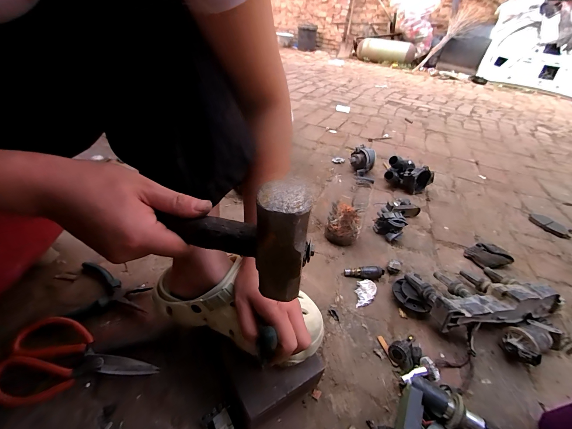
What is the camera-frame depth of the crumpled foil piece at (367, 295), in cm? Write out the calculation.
Opposite edges: (364, 279), (364, 306)
Real size parallel to the image plane ≈ 5.8 cm
Size in pixels = 306 - 279 = 27 px
Focal length ≈ 260 px
Distance = focal length · real size / size in pixels = 260 · 5.8 / 27 = 55.9 cm
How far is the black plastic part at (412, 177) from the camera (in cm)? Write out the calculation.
Opposite edges: (388, 163), (433, 179)
Real size parallel to the image plane ≈ 17.6 cm
Size in pixels = √((433 - 388)² + (179 - 163)²) = 48 px
Distance = focal length · real size / size in pixels = 260 · 17.6 / 48 = 95.3 cm
